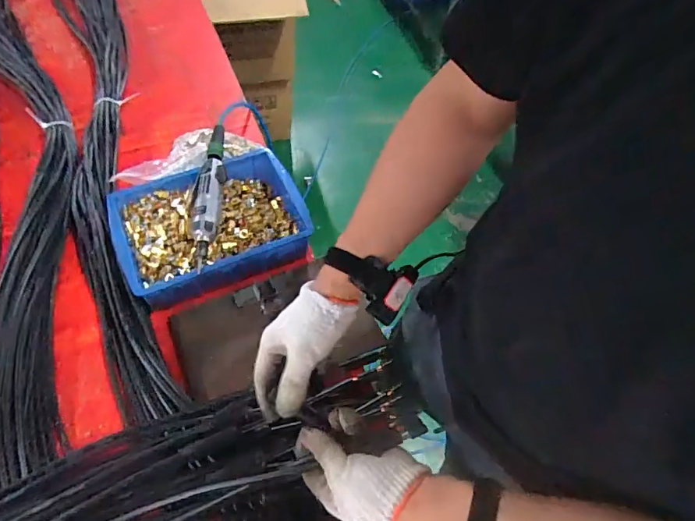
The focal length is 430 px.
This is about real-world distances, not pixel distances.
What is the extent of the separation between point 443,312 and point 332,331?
0.18 metres

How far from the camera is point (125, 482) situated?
19.89 inches

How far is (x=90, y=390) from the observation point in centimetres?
59.8

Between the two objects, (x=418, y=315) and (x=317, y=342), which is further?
(x=418, y=315)

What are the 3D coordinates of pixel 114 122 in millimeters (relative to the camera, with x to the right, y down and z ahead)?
(-468, -278, 834)

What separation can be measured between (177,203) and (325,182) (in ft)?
4.24

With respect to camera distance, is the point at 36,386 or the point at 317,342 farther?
the point at 36,386

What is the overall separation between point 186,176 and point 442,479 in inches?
23.69

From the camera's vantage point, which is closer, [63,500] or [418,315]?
[63,500]

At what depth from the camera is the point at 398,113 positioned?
2.60 m

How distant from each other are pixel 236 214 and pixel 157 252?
5.80 inches

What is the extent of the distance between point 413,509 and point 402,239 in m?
0.26

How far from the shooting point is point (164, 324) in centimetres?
65.6

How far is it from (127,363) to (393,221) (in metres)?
0.44

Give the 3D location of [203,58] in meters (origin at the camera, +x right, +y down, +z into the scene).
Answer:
(-0.392, -0.546, 1.145)

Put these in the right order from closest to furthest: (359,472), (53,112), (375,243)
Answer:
(359,472), (375,243), (53,112)

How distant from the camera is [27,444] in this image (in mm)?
553

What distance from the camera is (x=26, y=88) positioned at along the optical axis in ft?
2.76

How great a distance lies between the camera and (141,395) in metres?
0.58

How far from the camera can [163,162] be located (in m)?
0.73

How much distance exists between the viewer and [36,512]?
0.48 meters

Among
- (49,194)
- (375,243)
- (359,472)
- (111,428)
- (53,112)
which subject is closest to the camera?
(359,472)

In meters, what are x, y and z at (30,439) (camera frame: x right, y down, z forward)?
(-0.433, 0.244, 0.557)
